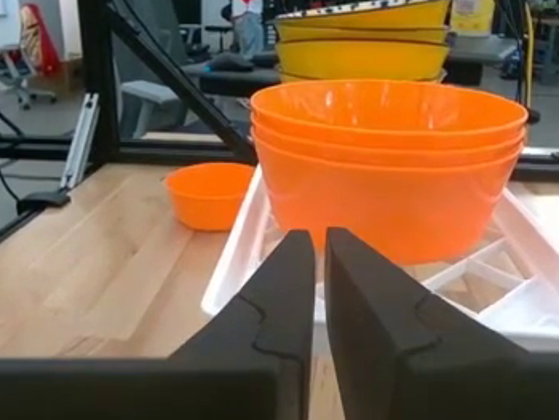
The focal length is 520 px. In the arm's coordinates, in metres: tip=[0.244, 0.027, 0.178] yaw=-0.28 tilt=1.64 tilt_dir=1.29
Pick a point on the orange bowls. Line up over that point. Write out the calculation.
Orange bowls: pixel (387, 174)
Where the gripper would land: below the image
Gap right in the image ≈ 0.029 m
Gap up in the image ≈ 0.072 m
Image right, in the arm's axes = (cos(yaw), sin(yaw)) = (cos(-0.28), sin(-0.28)) = (0.961, -0.276)
Image up, in the arm's axes = (-sin(yaw), cos(yaw)) = (0.276, 0.961)
Move = gap right * image right + gap up * image up = 0.029 * (0.961, -0.276) + 0.072 * (0.276, 0.961) = (0.048, 0.061) m
New position = tip + move = (0.244, 0.027) + (0.048, 0.061) = (0.292, 0.088) m
Length of the move = sqrt(0.048^2 + 0.061^2) = 0.078 m
Lined up already (within 0.02 m)? 0.078 >= 0.02, so no
